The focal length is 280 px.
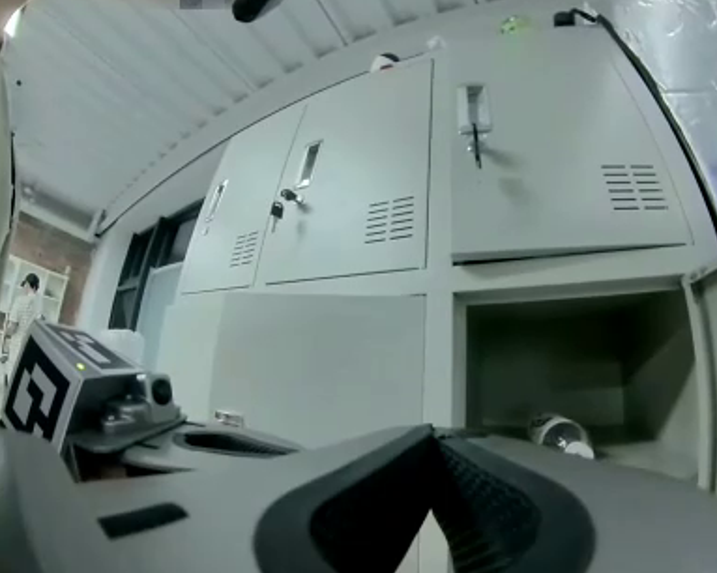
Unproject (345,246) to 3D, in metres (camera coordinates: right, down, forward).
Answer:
(-0.018, -0.053, 0.381)

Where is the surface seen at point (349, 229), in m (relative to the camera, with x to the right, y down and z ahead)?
(-0.014, -0.077, 0.386)

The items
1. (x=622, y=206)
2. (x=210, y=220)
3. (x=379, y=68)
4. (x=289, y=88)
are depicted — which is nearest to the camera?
(x=622, y=206)

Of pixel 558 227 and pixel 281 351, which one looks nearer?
pixel 558 227

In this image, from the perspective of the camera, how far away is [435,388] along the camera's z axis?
26.3 cm

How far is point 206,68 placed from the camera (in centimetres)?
152.2

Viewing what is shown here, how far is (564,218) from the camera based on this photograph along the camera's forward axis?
22.4cm

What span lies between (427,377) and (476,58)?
1.530 feet

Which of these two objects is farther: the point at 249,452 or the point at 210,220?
the point at 210,220

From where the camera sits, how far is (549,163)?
0.245m

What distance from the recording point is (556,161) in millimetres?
242

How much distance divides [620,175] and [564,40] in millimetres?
295

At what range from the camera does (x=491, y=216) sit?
0.259 metres

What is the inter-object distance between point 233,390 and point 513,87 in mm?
527

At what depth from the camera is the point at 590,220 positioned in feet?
0.693

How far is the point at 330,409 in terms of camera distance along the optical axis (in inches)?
11.49

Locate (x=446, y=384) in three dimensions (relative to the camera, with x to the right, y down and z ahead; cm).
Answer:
(8.3, 9.7, 25.8)

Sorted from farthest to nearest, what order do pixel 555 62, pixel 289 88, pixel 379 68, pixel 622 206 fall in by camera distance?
pixel 289 88, pixel 379 68, pixel 555 62, pixel 622 206

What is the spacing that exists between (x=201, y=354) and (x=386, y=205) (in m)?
0.394

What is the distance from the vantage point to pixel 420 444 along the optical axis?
93mm

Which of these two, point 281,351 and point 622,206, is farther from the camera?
point 281,351

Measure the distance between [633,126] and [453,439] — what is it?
39.5 cm

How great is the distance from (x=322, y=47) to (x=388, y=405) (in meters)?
1.828
